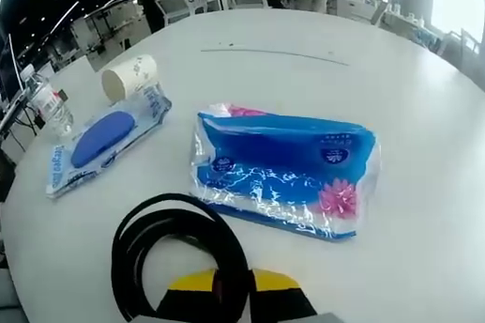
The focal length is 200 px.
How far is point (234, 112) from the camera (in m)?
0.18
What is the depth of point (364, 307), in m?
0.09
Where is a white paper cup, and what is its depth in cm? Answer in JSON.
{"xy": [128, 77], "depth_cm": 23.4}
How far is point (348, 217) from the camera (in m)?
0.12
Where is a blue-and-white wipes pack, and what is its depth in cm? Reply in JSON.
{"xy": [92, 150], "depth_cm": 20.4}
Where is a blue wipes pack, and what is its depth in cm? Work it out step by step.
Pixel: (296, 174)
Opposite edges: (275, 226), (292, 116)
Size in pixels = sqrt((292 - 275)^2 + (226 - 116)^2) = 111 px
True size: about 7.6 cm
Distance from the camera = focal length * true size / size in pixels = 200 * 7.6 / 111 = 13.7 cm
